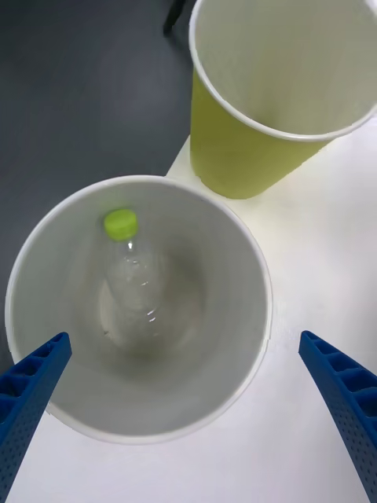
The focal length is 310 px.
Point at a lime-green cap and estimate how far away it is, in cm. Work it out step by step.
Pixel: (118, 224)
Edges: (104, 225), (137, 225)
Apparent span = 137 - 104 = 33 px
Physical span: about 3.1 cm
Distance = focal length * physical span / apparent span = 310 * 3.1 / 33 = 29.1 cm
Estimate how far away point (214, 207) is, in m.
0.26
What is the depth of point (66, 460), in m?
0.41
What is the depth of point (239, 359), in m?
0.27
